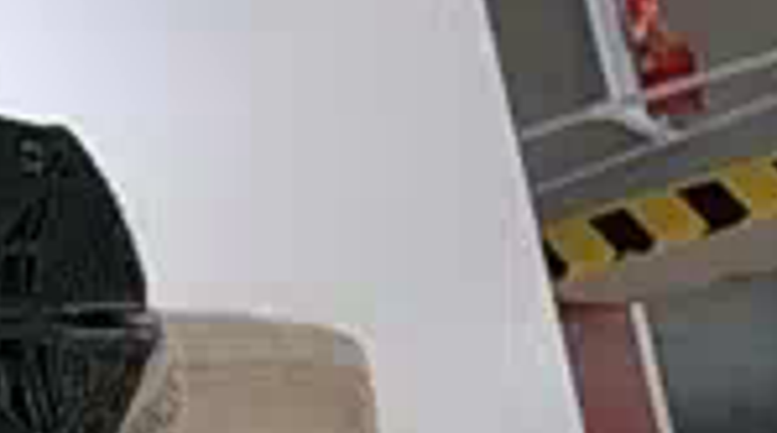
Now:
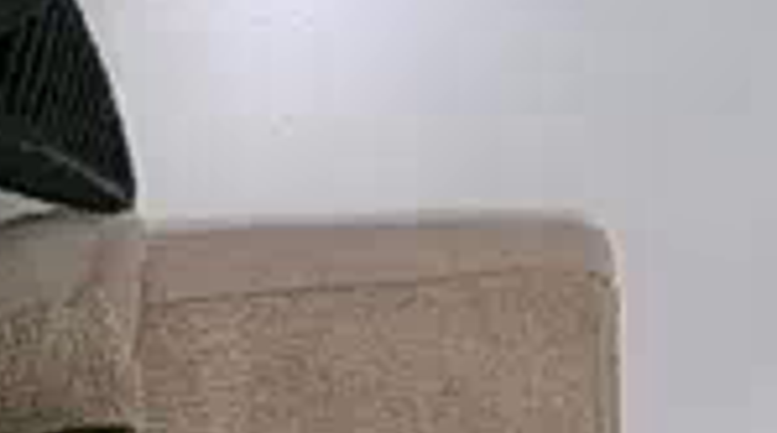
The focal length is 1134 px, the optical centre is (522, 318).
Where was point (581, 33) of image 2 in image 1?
[315, 225]
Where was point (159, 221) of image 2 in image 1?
out of view
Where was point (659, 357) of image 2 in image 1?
out of view
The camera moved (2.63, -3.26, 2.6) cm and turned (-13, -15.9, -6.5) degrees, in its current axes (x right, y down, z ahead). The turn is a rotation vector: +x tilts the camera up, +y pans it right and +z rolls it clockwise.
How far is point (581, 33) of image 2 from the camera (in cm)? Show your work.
Match in image 1: (315, 225)
Lens distortion: small
Corrected for the turn = (315, 225) rotated by (13, 15.9, 6.5) degrees = (658, -48)
Shift in y = -48 − 33 = -81 px
Pixels from centre = -48 − 318 = -366 px
Depth = (focal length × move down − pixels from centre × move ahead) ÷ shift = (1134 × (-3.26) − (-366) × 2.6) ÷ (-81) = (-3696.84 − (-951.6)) ÷ (-81) = -2745.24 ÷ (-81) = 33.9 cm
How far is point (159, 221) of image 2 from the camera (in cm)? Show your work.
Match in image 1: out of view, so can't triangulate
Depth by eye ≈ 24.5 cm
